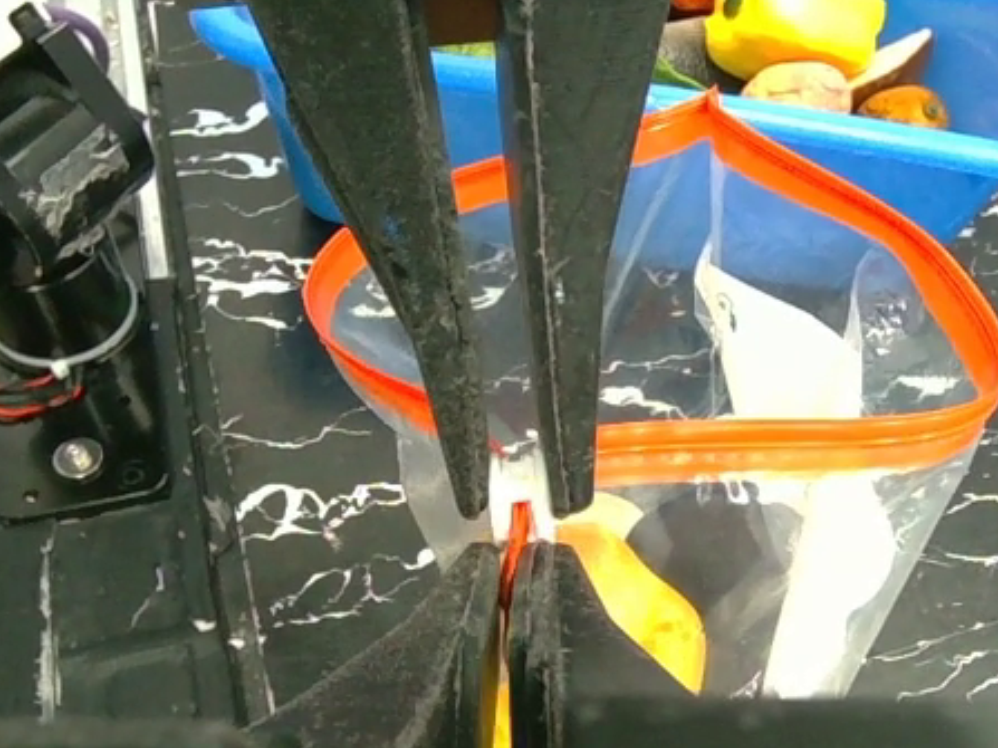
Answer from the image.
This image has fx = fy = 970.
To be in line with the zipper seen at (x=780, y=447), the fingertips should slide 2 inches right.
The axial distance from the jaws to the zipper seen at (x=780, y=447) is 1 inch.
